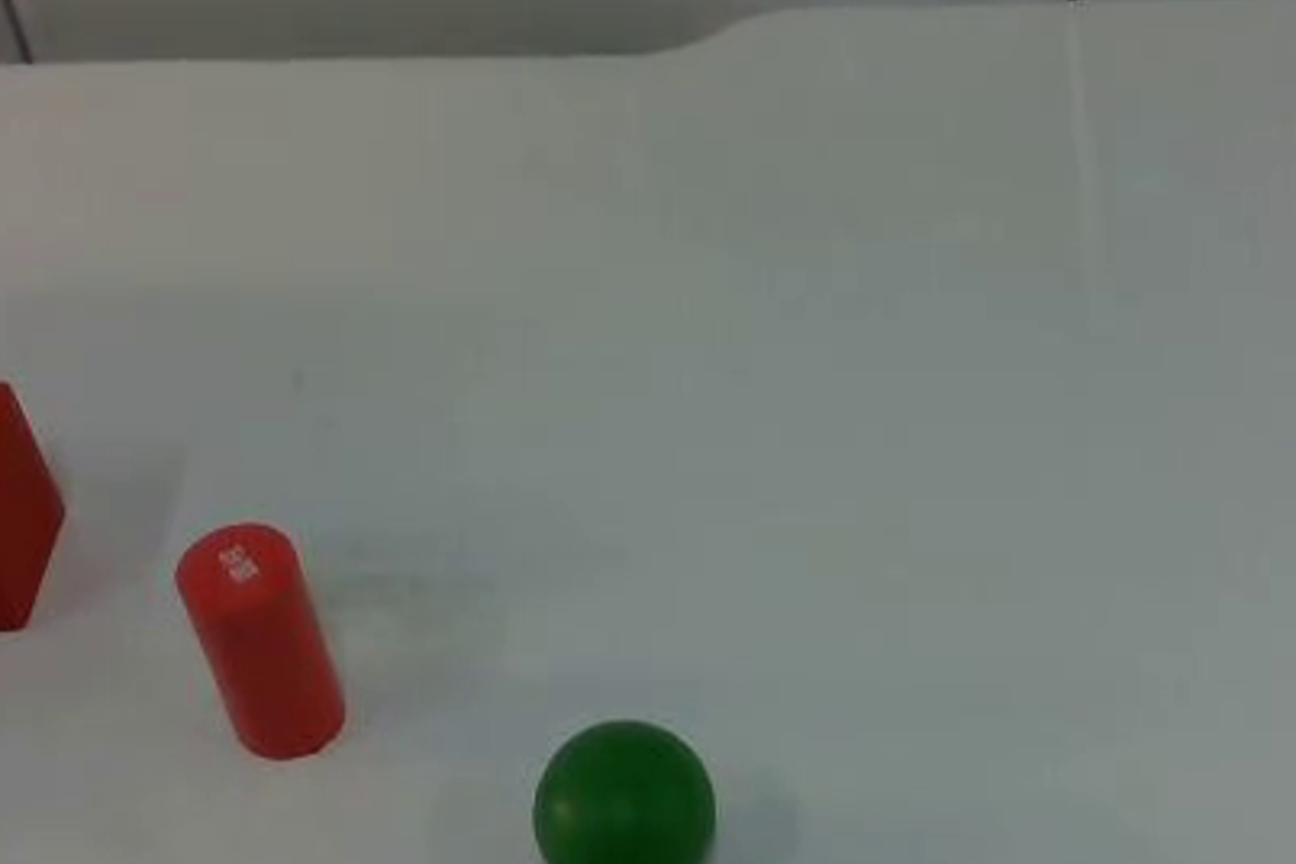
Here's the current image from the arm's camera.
Width of the cylinder at 262,639 please. Answer in cm. Leave out the unit. 2.9
Can you measure the cylinder at 262,639 to the green ball at 623,807 in cm? Leave out the unit. 9.9
